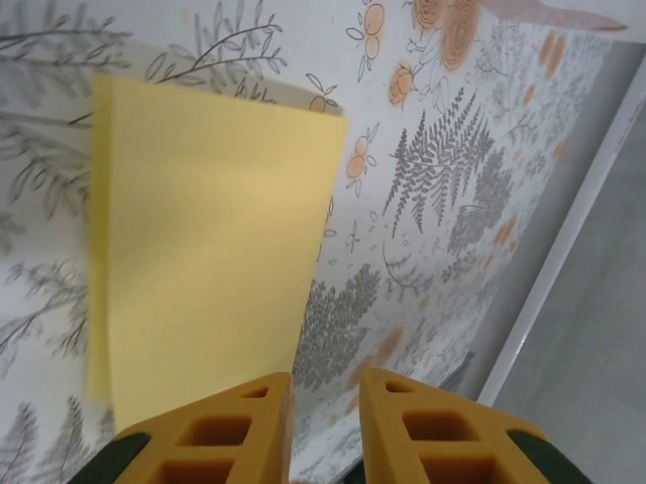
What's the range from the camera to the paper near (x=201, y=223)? From where the picture was taken, the paper near (x=201, y=223) is about 0.125m away.
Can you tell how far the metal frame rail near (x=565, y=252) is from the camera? The metal frame rail near (x=565, y=252) lies at roughly 0.671m from the camera.
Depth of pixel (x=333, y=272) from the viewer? Pixel (x=333, y=272) appears at a camera distance of 0.211m.
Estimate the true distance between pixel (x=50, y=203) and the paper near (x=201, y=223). As the crow flies, pixel (x=50, y=203) to the paper near (x=201, y=223) is 0.041m.
